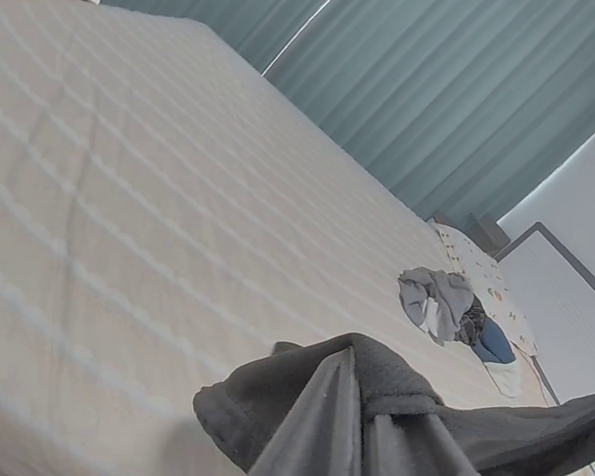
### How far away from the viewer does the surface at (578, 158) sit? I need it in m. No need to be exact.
1.58 m

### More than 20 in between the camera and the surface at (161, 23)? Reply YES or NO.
YES

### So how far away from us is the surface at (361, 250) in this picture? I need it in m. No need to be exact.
0.87 m

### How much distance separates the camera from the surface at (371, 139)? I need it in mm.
1800 mm

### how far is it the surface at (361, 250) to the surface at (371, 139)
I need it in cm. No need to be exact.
113 cm

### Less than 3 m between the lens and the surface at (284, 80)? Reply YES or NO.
YES

